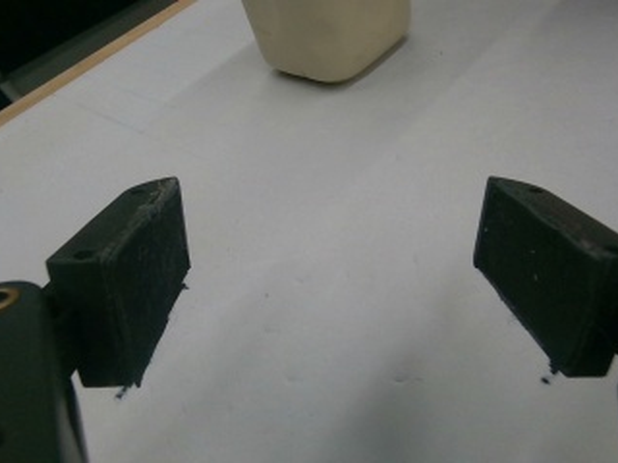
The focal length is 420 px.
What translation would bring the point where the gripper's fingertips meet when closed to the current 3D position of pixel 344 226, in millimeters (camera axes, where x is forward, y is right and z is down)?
(73, 10, 2)

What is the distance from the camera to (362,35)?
23.3 cm

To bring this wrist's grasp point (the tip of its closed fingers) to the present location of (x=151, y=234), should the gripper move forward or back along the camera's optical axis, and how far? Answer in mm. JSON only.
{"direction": "back", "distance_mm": 18}

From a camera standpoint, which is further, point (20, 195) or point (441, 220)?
point (20, 195)

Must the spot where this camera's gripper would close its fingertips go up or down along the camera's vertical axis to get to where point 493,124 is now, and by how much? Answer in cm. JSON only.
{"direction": "up", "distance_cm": 4.7}

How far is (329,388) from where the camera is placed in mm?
136

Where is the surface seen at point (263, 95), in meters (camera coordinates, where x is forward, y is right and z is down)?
(0.270, -0.029, -0.088)

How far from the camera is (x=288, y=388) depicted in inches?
5.48

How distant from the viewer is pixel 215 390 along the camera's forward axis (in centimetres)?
14.5

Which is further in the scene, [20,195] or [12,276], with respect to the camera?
[20,195]

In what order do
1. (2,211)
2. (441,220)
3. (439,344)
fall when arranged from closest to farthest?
(439,344) < (441,220) < (2,211)

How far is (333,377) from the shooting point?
138mm

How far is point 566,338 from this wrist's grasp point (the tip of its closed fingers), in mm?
58

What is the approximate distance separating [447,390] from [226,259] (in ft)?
0.339

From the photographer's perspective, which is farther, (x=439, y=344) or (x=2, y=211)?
(x=2, y=211)

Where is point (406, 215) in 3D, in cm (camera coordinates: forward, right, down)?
(17.6, 4.1, -0.7)

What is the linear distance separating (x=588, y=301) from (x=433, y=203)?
0.105 metres

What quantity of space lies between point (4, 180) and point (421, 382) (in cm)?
29.5

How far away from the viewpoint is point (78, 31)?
58.36 inches

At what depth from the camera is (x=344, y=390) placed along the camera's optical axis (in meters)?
0.134

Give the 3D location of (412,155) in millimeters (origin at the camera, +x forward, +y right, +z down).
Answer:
(199, 49, -36)

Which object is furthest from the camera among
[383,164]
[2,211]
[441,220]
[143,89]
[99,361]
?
[143,89]

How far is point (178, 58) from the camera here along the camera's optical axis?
13.53 inches

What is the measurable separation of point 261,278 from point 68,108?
0.263 metres

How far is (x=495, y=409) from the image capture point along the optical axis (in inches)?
4.72

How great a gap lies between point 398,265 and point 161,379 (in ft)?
0.321

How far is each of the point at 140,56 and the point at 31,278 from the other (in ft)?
0.789
